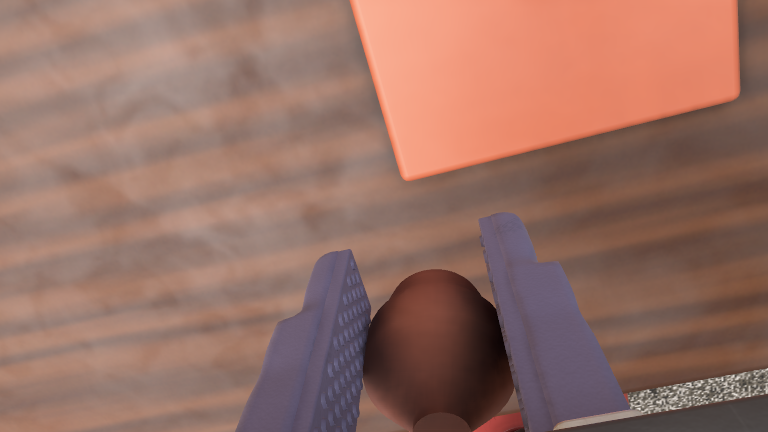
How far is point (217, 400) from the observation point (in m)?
0.31

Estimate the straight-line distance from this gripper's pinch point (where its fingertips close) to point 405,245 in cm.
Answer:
11.3

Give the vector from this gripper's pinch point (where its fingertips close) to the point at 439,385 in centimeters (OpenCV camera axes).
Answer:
(0.1, 2.2, -3.5)

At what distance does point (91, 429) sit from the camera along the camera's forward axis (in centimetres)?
32.4

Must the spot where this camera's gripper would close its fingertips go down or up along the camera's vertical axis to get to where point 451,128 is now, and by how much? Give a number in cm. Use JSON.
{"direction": "up", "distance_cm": 4.9}

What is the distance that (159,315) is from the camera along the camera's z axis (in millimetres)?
288

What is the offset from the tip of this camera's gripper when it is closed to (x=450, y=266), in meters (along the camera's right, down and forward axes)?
(0.021, 0.011, 0.116)

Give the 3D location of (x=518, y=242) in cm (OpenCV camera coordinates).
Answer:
(3.0, 0.6, 12.7)

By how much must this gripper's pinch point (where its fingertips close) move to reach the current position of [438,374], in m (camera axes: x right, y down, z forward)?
(0.001, 0.020, -0.033)

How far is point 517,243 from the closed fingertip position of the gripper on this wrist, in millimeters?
33

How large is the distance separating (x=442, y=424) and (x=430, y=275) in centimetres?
4.3

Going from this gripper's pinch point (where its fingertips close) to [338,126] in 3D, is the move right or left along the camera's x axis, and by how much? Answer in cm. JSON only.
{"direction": "left", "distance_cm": 3.0}

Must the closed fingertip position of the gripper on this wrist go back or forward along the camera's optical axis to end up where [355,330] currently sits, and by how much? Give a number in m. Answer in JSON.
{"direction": "back", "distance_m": 0.018}

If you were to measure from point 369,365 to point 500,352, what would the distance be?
3.0cm

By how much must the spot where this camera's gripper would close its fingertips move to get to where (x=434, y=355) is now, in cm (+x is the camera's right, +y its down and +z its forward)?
(0.0, 1.7, -3.2)

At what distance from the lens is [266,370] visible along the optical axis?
11.0 cm

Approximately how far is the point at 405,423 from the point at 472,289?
40mm

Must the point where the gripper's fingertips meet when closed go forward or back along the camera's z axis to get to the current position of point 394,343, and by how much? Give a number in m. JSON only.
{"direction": "back", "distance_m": 0.027}

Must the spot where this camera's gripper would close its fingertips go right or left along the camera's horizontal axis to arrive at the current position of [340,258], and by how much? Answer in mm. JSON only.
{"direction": "left", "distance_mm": 22}

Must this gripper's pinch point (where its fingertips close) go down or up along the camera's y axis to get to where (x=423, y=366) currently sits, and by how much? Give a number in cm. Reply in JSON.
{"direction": "down", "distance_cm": 1.9}
